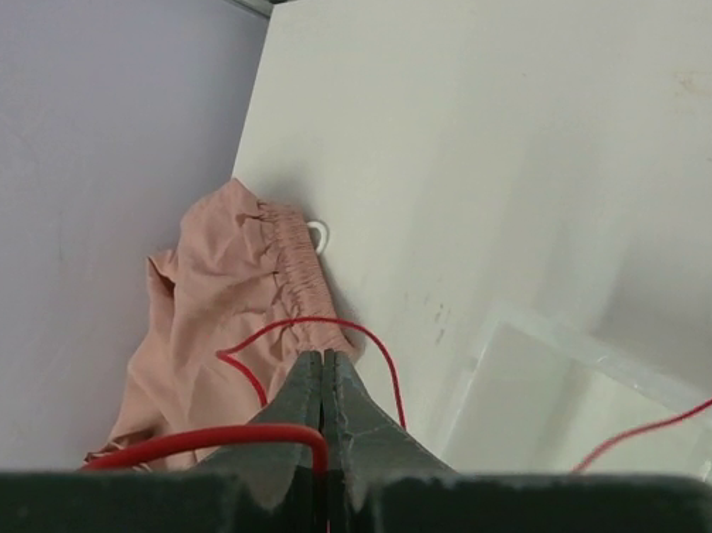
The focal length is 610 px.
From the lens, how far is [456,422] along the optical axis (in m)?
0.29

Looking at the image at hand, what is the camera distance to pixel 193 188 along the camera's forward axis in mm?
676

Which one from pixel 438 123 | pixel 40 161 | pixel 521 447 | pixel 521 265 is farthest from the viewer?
pixel 40 161

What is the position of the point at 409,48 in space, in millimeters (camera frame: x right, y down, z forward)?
(41, -167, 478)

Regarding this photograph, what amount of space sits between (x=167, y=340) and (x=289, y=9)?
350mm

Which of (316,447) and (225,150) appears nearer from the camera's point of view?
(316,447)

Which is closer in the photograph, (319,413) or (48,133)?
(319,413)

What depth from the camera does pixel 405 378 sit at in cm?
42.5

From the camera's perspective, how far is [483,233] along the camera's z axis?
1.299 feet

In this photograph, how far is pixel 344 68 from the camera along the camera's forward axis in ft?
1.76

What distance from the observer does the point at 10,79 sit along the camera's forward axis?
0.54 m

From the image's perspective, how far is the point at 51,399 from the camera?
2.049 ft

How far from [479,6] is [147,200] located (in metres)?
0.39

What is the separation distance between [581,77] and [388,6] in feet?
0.67

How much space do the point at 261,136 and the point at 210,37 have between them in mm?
132

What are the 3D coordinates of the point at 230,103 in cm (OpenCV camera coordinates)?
(-14.1, -18.1, 68.2)

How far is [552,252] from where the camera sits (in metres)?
0.36

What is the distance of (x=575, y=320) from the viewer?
0.34 meters

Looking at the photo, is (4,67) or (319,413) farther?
(4,67)

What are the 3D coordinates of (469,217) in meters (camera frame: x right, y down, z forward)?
(0.074, -0.032, 0.406)

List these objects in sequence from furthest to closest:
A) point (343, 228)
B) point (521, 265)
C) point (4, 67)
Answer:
1. point (4, 67)
2. point (343, 228)
3. point (521, 265)

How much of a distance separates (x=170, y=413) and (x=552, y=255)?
15.38 inches

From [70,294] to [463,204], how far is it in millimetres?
425
